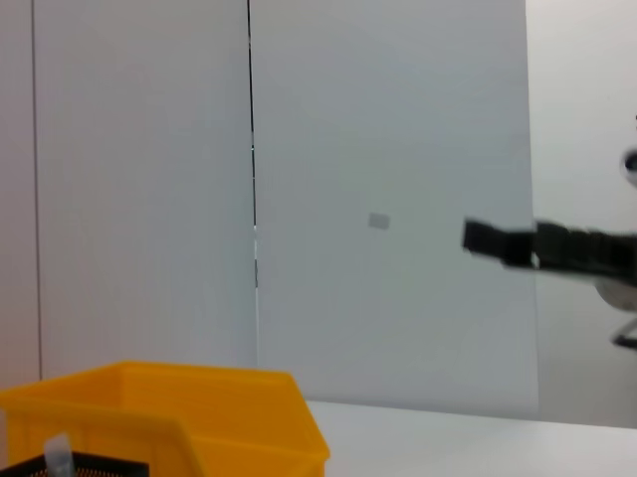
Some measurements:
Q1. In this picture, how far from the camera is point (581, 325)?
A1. Somewhere near 2.088 metres.

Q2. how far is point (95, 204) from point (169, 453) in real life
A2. Estimated: 0.325 metres.

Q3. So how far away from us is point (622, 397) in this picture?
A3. About 2.055 metres from the camera.

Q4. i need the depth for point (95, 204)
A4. I'd say 0.621 metres.

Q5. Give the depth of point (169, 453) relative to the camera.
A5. Point (169, 453) sits about 0.377 metres away.

